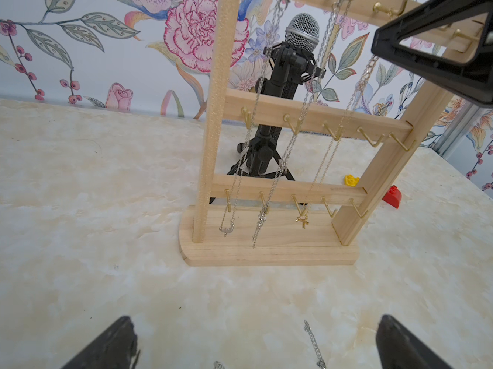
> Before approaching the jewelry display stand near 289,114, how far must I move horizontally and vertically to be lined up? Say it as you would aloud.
right three centimetres, up four centimetres
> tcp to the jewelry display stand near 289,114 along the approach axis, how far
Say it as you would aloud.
seventeen centimetres
